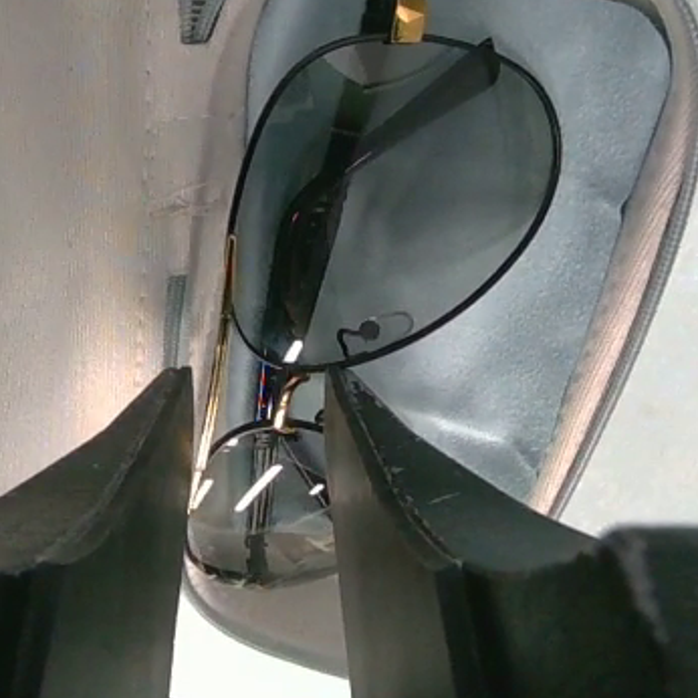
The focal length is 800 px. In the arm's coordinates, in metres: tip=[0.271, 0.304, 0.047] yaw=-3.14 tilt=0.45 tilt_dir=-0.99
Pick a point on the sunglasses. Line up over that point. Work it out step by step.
Sunglasses: pixel (386, 208)
Going straight down, the gripper lands at: (268, 323)
Error right in the picture ≈ 0.021 m
Error up in the picture ≈ 0.026 m
Picture right, in the arm's axes = (cos(yaw), sin(yaw)) = (cos(-3.14), sin(-3.14)) = (-1.000, -0.002)
Picture up, in the arm's axes = (-sin(yaw), cos(yaw)) = (0.002, -1.000)
Move = error right · picture right + error up · picture up = 0.021 · (-1.000, -0.002) + 0.026 · (0.002, -1.000) = (-0.021, -0.026) m
Target = tip + move = (0.271, 0.304) + (-0.021, -0.026) = (0.250, 0.278) m
Distance to move = √((-0.021)² + (-0.026)²) = 0.033 m
Already lined up (within 0.02 m)? 0.033 ≥ 0.02, so no
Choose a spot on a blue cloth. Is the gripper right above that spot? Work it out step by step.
Blue cloth: pixel (598, 107)
Going straight down, the gripper lands at: (268, 323)
Error right in the picture ≈ 0.055 m
Error up in the picture ≈ 0.046 m
Picture right, in the arm's axes = (cos(yaw), sin(yaw)) = (cos(-3.14), sin(-3.14)) = (-1.000, -0.002)
Picture up, in the arm's axes = (-sin(yaw), cos(yaw)) = (0.002, -1.000)
Move = error right · picture right + error up · picture up = 0.055 · (-1.000, -0.002) + 0.046 · (0.002, -1.000) = (-0.055, -0.046) m
Target = tip + move = (0.271, 0.304) + (-0.055, -0.046) = (0.216, 0.258) m
Distance to move = √((-0.055)² + (-0.046)²) = 0.072 m
Lined up (within 0.02 m)? 0.072 ≥ 0.02, so no
